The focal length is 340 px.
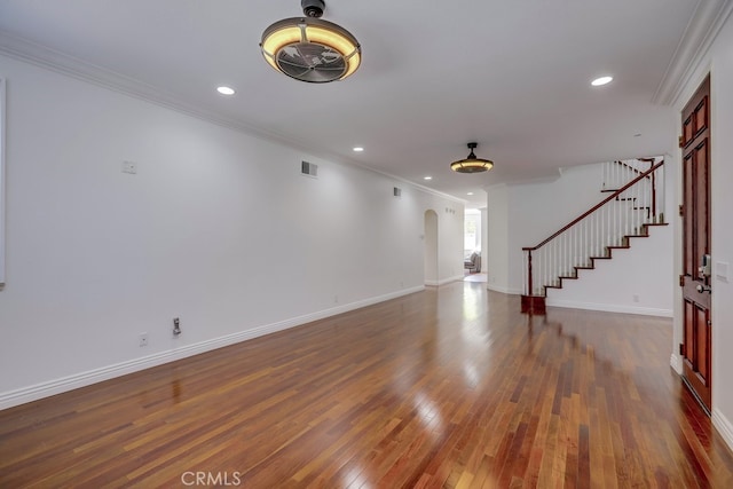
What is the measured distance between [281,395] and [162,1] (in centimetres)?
292

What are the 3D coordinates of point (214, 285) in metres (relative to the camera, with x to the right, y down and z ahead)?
(-1.79, 0.48, 4.01)

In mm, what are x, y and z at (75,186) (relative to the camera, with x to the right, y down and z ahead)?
(-2504, -502, 2930)

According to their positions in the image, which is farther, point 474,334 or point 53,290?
point 474,334

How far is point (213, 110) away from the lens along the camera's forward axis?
3.83 m

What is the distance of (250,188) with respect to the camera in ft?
14.5

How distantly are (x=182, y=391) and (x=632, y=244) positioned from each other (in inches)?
281

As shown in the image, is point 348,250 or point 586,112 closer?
point 586,112

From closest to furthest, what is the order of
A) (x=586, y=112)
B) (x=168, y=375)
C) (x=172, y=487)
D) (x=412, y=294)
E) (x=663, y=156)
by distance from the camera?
(x=172, y=487) → (x=168, y=375) → (x=586, y=112) → (x=663, y=156) → (x=412, y=294)

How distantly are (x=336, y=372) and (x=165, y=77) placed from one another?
3.17m

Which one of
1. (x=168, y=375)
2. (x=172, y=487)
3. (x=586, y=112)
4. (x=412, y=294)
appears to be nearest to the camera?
(x=172, y=487)

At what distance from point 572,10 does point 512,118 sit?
1868mm

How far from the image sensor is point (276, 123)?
4223 millimetres

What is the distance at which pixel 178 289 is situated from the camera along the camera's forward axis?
366cm

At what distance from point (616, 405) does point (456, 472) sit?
5.32ft

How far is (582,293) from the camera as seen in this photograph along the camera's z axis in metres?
6.51

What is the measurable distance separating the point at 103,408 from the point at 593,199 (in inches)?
326

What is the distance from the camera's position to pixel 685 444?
6.97 feet

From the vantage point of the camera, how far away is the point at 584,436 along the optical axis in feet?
7.24

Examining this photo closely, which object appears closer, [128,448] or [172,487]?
[172,487]

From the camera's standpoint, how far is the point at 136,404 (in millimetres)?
2674

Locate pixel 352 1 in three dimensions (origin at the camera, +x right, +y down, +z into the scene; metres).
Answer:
(-0.09, -1.49, 2.10)

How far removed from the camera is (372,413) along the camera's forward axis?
2518 mm
